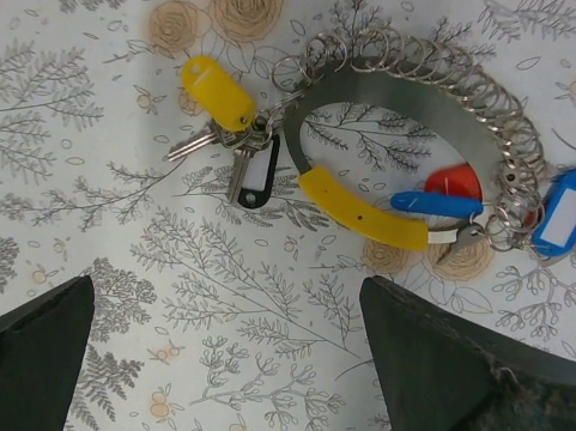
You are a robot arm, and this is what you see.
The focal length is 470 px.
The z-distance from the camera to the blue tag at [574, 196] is 10 inches.
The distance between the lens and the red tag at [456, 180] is 10 inches.
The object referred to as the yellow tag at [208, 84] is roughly 2 inches long.
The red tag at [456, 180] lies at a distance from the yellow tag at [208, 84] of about 6 inches.
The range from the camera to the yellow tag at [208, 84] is 10 inches.
